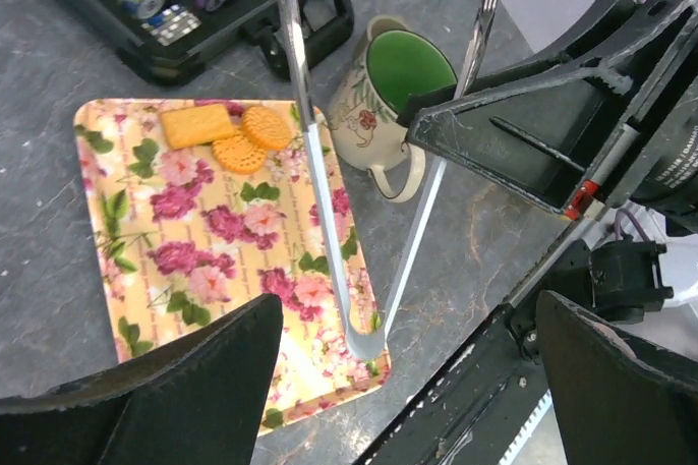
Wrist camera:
If a finger tracing straight across the picture must touch the yellow biscuit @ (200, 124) before the green-lined mug, does it start from the left or right?

left

Two claims: the green-lined mug is to the left of the yellow biscuit, or the green-lined mug is to the right of the yellow biscuit, from the camera's view. Which direction appears in the false claim: left or right?

left

Should a rope on the tray @ (210, 233) be pulled leftwards to centre it in the frame?

no

Trimming one side off the image so that the tray @ (210, 233) stays in, which side goes, the left or right?

right

